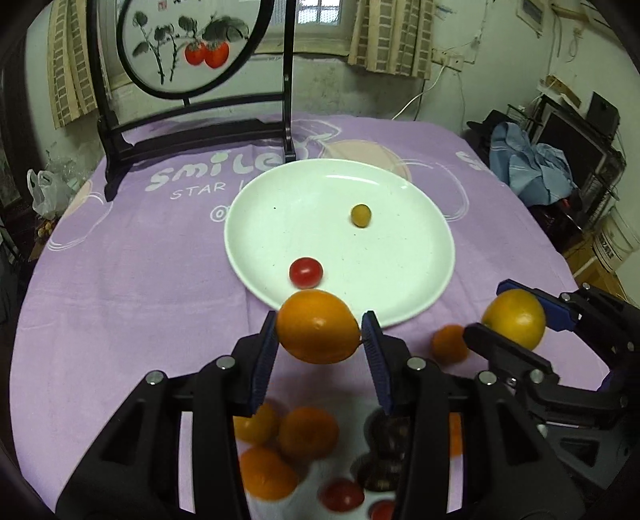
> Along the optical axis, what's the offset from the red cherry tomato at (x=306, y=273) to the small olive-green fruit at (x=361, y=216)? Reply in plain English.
Compared with the red cherry tomato at (x=306, y=273), the small olive-green fruit at (x=361, y=216) is farther from the lens by 6.4 centimeters.
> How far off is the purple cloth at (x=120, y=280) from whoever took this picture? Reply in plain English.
The distance between the lens and the purple cloth at (x=120, y=280) is 21.8 centimeters.
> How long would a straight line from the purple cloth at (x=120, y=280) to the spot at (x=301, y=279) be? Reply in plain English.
The estimated distance from the spot at (x=301, y=279) to the purple cloth at (x=120, y=280) is 21.8 centimeters.
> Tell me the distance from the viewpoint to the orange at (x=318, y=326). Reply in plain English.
The distance from the camera to the orange at (x=318, y=326) is 9.7 centimeters.
